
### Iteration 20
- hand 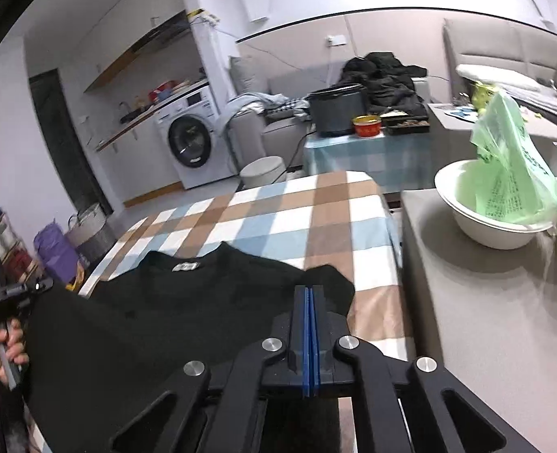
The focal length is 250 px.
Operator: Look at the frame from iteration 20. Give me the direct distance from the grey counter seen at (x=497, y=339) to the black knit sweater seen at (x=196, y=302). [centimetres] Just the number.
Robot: 34.4
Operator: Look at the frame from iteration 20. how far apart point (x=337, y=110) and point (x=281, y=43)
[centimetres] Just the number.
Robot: 185.8

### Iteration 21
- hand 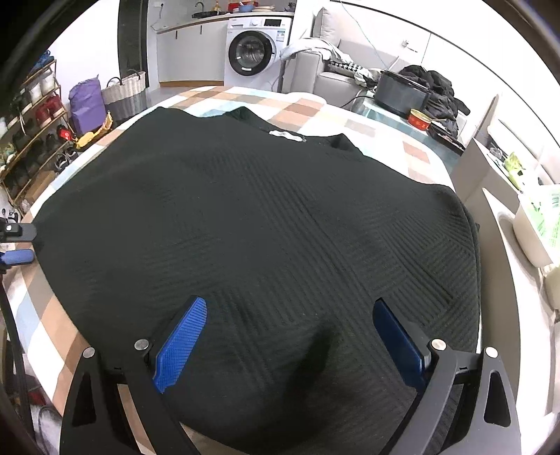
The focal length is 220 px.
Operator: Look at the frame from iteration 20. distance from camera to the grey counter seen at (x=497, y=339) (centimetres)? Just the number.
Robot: 11.6
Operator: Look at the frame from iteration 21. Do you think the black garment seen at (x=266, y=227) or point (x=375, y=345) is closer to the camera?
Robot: point (x=375, y=345)
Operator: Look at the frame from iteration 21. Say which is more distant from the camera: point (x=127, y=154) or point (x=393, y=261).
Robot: point (x=127, y=154)
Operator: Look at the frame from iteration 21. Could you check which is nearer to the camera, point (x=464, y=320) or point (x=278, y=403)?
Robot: point (x=278, y=403)
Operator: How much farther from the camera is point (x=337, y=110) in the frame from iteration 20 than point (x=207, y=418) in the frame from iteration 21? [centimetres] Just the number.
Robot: 102.7
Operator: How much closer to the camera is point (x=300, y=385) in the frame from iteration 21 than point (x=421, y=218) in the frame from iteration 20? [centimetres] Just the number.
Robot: 13.1
